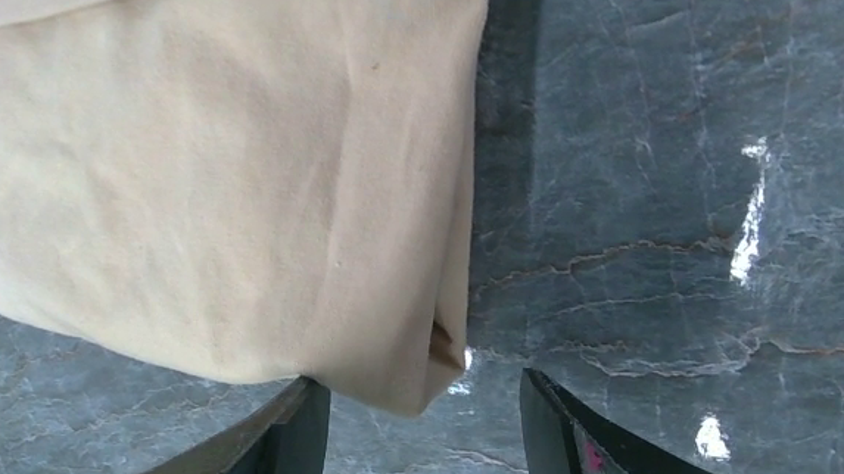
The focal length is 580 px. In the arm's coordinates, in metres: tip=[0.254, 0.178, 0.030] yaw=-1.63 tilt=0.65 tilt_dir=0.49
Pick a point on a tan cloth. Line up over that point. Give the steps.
Tan cloth: pixel (220, 161)
Spot straight below the gripper: (424, 383)
Offset right in the picture ~ -0.050 m
Offset up in the picture ~ 0.055 m
Picture right, in the arm's axes = (cos(yaw), sin(yaw)) = (cos(-1.63), sin(-1.63)) = (-0.059, -0.998)
Picture up, in the arm's axes = (-sin(yaw), cos(yaw)) = (0.998, -0.059)
Move = offset right * picture right + offset up * picture up = -0.050 * (-0.059, -0.998) + 0.055 * (0.998, -0.059) = (0.058, 0.047) m
New position = tip + move = (0.254, 0.178) + (0.058, 0.047) = (0.312, 0.225) m
Length of the move = sqrt(0.058**2 + 0.047**2) = 0.075 m
Already lined up (within 0.02 m)? 0.075 >= 0.02, so no
